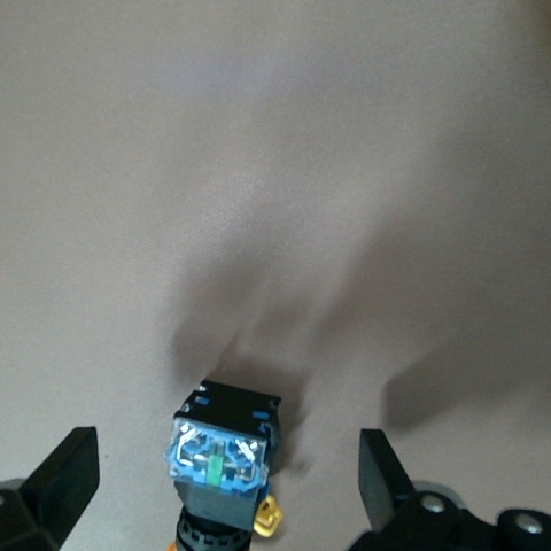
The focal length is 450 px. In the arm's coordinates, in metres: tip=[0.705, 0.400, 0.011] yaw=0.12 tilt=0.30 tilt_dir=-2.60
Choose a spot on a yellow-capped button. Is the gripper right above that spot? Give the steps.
Yellow-capped button: pixel (225, 454)
Spot straight below the gripper: (234, 438)
Offset right in the picture: about 0.004 m
Offset up in the picture: about 0.009 m (as if seen from straight overhead; perspective puts the point's pixel below the landing spot)
Picture right, in the arm's axes = (cos(yaw), sin(yaw)) = (cos(0.12), sin(0.12)) = (0.993, 0.120)
Picture up, in the arm's axes = (-sin(yaw), cos(yaw)) = (-0.120, 0.993)
Move = offset right * picture right + offset up * picture up = 0.004 * (0.993, 0.120) + 0.009 * (-0.120, 0.993) = (0.003, 0.009) m
Goal = tip + move = (0.705, 0.400) + (0.003, 0.009) = (0.708, 0.409) m
Length of the move = sqrt(0.003^2 + 0.009^2) = 0.009 m
Lined up (within 0.02 m)? 0.009 < 0.02, so yes
